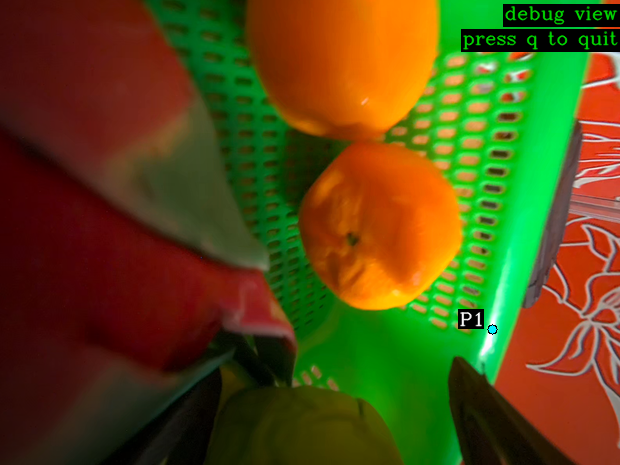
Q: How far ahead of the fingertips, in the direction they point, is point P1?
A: about 38 millimeters
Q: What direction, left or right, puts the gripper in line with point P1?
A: right
